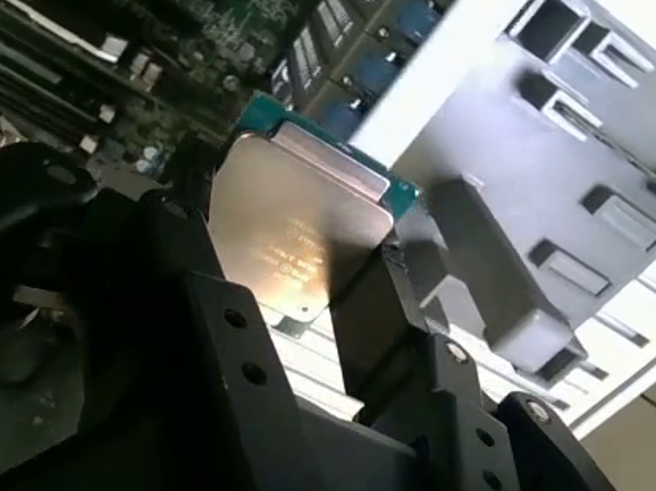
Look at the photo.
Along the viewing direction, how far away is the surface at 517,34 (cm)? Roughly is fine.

35 centimetres

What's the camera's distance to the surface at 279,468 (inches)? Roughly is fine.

3 inches

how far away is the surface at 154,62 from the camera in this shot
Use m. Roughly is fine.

0.26 metres

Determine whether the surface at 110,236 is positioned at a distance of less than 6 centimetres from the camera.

No

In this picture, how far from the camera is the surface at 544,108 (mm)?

351 millimetres

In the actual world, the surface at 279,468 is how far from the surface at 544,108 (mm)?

325 millimetres

